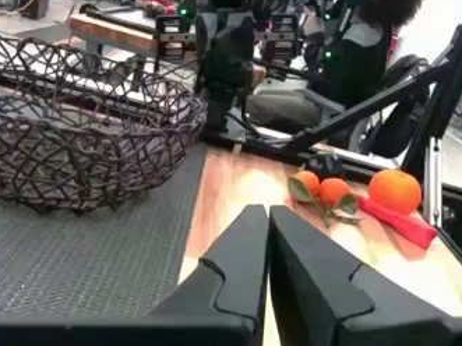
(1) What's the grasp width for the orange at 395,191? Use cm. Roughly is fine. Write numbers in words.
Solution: Seven centimetres.
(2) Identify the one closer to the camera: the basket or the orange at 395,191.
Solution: The basket.
